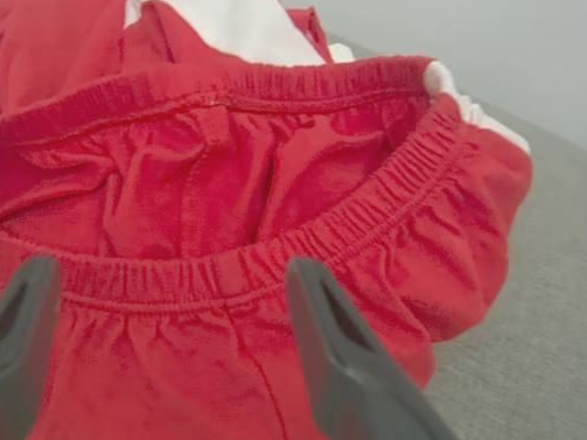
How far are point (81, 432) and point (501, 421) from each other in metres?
0.16

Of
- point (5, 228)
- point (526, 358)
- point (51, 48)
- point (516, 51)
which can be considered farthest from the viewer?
point (516, 51)

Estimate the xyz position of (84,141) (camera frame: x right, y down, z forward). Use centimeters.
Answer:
(-7.1, -2.8, 18.7)

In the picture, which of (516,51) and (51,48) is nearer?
(51,48)

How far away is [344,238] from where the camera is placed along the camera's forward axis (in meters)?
0.18

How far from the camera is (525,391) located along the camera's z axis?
25.4 centimetres

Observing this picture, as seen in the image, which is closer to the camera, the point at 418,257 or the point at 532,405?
the point at 418,257

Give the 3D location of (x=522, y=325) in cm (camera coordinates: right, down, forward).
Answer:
(10.1, 4.8, 28.0)

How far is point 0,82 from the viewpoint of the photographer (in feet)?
0.69

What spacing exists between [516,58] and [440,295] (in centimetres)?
44.8

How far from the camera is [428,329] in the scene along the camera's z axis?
7.81 inches

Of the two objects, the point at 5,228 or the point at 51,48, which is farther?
the point at 51,48

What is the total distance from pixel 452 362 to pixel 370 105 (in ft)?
0.37

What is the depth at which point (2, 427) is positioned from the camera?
0.07 metres

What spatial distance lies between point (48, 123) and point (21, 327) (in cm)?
11.7

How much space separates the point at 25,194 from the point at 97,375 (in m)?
0.07

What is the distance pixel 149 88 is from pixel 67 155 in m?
0.04

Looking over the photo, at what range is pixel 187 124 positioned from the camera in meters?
0.19

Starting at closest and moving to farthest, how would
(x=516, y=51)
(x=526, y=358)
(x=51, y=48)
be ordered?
(x=51, y=48) < (x=526, y=358) < (x=516, y=51)

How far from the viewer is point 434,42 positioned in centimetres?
58.8

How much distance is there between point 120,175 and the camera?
18.7 cm

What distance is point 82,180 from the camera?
0.18 m

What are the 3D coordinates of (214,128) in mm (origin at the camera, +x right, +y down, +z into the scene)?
(-27, -31, 195)
